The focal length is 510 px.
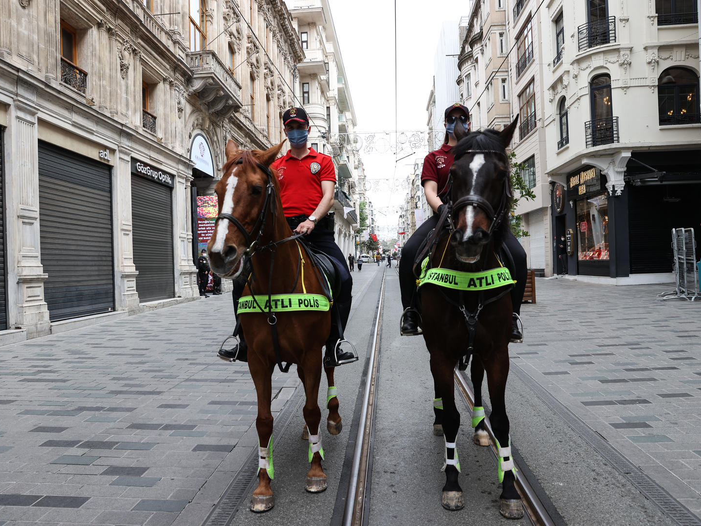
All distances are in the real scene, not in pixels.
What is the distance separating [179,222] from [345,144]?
37256 mm

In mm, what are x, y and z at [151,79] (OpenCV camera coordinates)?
(-6790, -6268, 17284)

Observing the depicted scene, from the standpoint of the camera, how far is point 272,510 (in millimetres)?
3177

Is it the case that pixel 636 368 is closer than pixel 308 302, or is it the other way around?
pixel 308 302

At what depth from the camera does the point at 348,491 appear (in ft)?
11.0

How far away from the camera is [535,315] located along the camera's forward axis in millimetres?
12570

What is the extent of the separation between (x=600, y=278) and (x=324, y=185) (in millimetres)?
21734

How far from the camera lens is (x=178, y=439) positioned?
4.41 metres

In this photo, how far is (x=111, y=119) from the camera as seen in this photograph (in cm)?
1389

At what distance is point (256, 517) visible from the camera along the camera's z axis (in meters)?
3.09

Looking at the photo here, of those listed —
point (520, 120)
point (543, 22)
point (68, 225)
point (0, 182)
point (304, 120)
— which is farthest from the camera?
point (520, 120)

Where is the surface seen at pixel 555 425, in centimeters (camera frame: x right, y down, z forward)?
(183, 145, 459)

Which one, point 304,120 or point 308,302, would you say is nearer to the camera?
point 308,302

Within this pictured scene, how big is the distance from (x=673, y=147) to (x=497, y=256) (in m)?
21.4

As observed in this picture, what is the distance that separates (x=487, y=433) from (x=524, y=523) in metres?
1.24

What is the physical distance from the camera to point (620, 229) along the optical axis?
70.5 feet

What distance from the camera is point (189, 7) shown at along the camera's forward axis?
19.8m

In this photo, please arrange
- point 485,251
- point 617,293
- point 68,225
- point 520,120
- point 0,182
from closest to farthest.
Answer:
point 485,251, point 0,182, point 68,225, point 617,293, point 520,120

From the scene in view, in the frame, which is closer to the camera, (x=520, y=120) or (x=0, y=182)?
(x=0, y=182)

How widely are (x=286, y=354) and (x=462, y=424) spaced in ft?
7.05

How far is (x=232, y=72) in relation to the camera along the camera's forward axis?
2428cm

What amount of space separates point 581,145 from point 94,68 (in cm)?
1869

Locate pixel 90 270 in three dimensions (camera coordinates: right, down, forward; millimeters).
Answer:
(-6737, 184, 13104)
